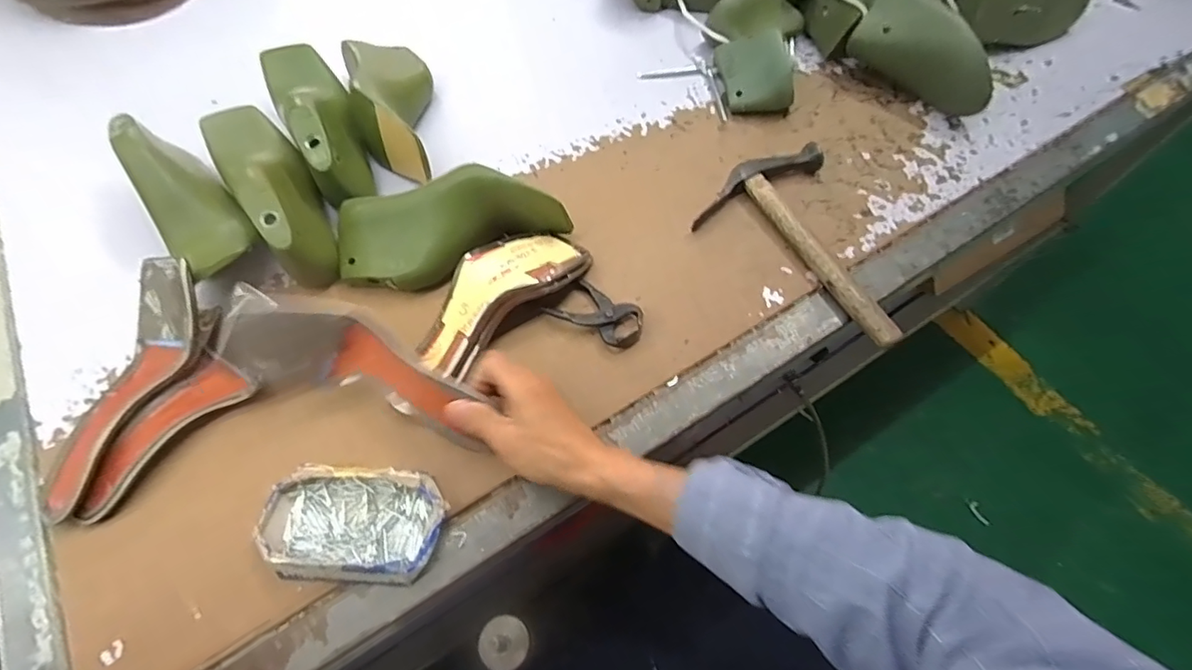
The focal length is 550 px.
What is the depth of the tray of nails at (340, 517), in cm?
41.5
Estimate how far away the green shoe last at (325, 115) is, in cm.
57.3
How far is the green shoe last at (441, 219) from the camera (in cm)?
50.9
